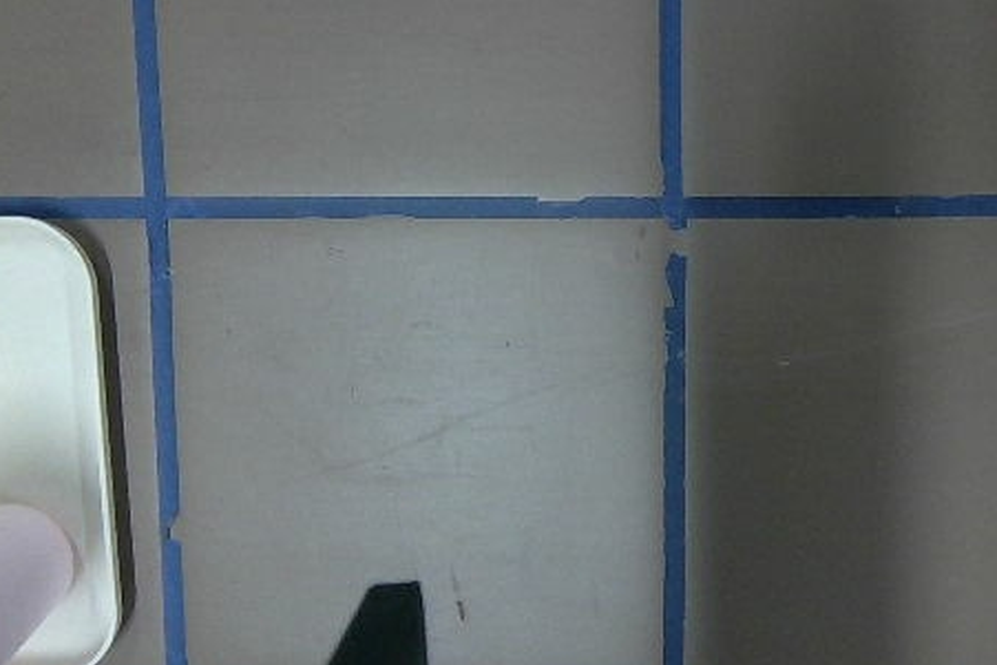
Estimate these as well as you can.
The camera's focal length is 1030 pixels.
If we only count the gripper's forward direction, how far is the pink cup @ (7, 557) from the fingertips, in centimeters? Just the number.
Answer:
26.8
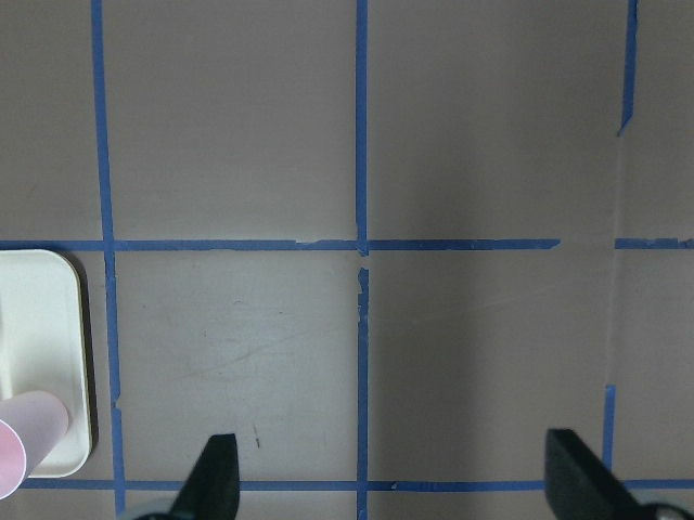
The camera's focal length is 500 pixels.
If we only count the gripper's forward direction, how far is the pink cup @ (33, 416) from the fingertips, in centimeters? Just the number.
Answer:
26.5
